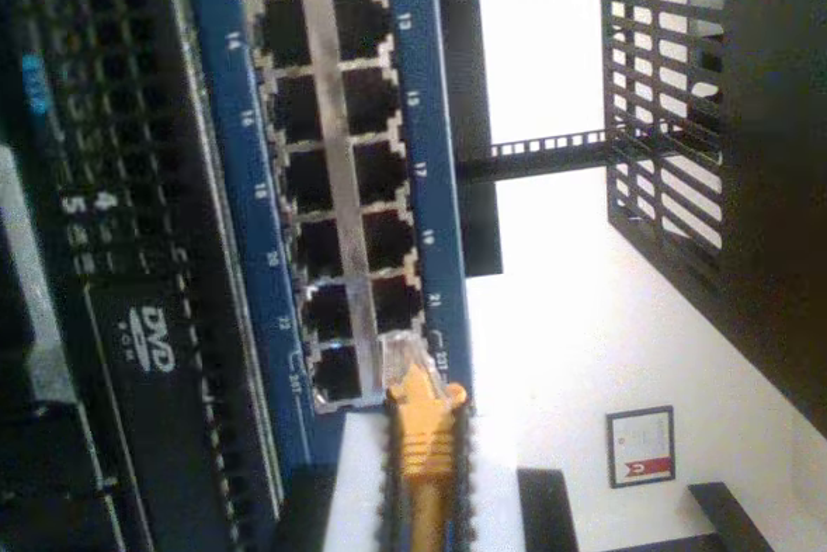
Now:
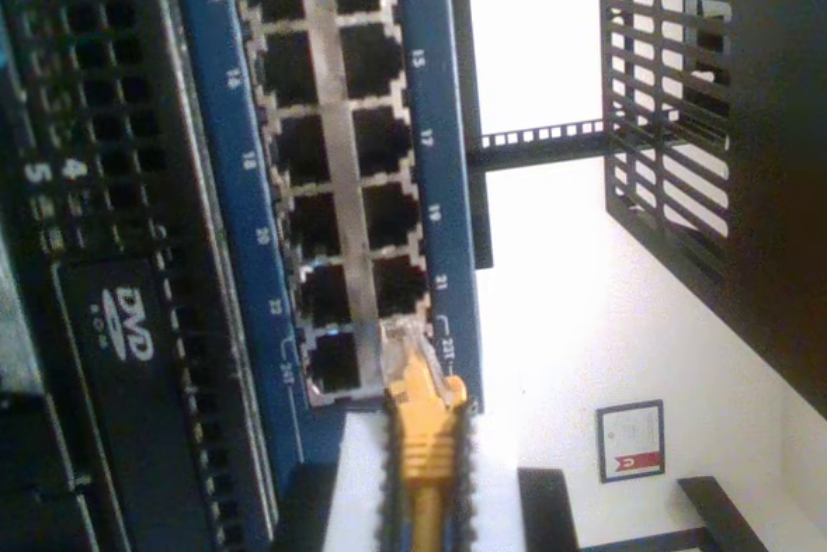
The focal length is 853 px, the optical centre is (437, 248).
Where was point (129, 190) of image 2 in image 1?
[155, 219]
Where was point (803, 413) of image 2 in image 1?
hidden
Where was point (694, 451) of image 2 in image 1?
[703, 457]
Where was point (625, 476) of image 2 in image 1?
[635, 482]
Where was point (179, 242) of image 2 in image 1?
[197, 265]
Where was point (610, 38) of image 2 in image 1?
[611, 54]
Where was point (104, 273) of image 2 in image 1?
[131, 293]
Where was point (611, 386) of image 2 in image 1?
[620, 393]
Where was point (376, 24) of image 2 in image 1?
[375, 68]
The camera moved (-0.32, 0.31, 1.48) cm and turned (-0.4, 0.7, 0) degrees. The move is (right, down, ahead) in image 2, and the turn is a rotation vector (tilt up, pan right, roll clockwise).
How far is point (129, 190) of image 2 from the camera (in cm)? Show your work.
Match in image 1: (155, 219)
Lens distortion: small
Without the rotation = (155, 219) rotated by (0.4, -0.7, 0) degrees = (143, 213)
Shift in y = 213 - 190 = 23 px
Pixels from centre = 213 - 248 = -35 px
Depth = (focal length × move down - pixels from centre × move ahead) / shift = (853 × 0.31 - (-35) × 1.48) / 23 = (264.43 - (-51.8)) / 23 = 316.23 / 23 = 13.7 cm
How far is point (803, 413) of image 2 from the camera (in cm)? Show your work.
Match in image 1: hidden, so can't triangulate
Depth by eye ≈ 220.6 cm
